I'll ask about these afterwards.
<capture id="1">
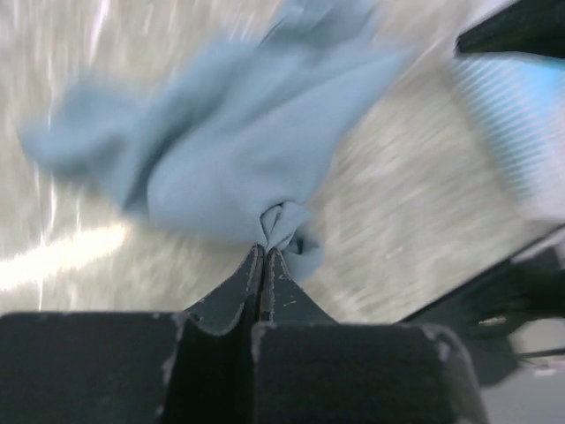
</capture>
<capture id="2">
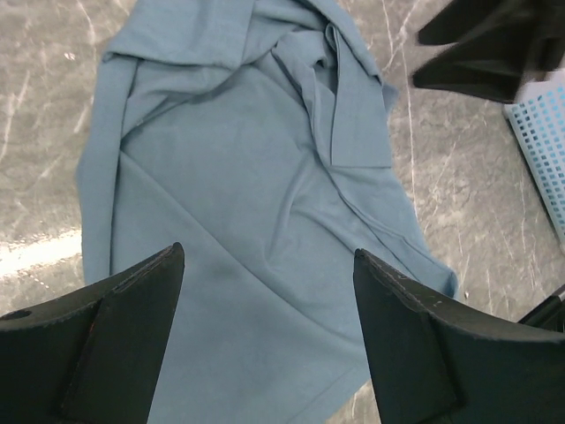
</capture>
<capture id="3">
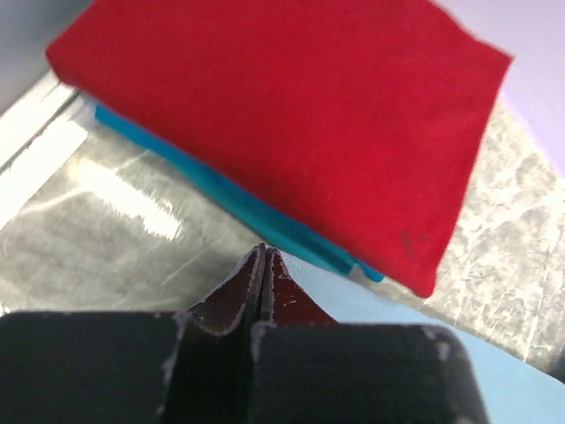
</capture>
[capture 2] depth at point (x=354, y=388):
34.9 cm
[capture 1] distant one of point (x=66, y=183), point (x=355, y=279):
point (x=355, y=279)
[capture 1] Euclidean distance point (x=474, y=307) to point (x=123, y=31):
53.1 cm
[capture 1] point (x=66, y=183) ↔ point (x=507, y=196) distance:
57.0 cm
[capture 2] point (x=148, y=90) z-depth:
30.7 cm
